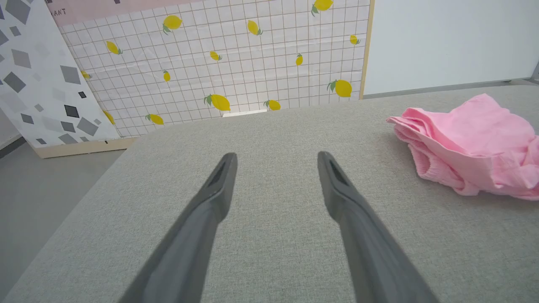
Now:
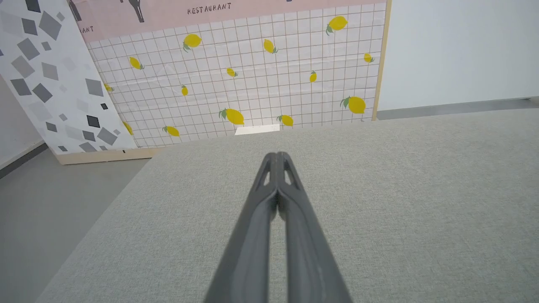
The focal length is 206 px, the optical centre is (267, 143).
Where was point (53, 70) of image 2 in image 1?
[25, 57]
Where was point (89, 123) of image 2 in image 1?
[67, 114]
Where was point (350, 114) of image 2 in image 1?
[337, 97]
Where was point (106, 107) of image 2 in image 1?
[84, 96]
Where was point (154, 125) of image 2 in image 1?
[136, 113]
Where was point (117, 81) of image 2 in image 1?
[94, 67]
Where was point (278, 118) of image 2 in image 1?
[265, 103]
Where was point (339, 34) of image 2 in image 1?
[324, 15]
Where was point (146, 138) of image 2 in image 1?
[129, 127]
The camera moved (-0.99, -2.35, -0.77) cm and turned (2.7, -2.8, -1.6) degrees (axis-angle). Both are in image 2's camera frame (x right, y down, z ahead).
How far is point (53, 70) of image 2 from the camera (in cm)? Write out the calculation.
Match in image 1: (25, 57)
Lens distortion: too large to triangulate
Estimated depth ≈ 91.3 cm
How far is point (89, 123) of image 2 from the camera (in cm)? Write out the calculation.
Match in image 1: (67, 114)
Lens distortion: too large to triangulate
Estimated depth ≈ 106.5 cm
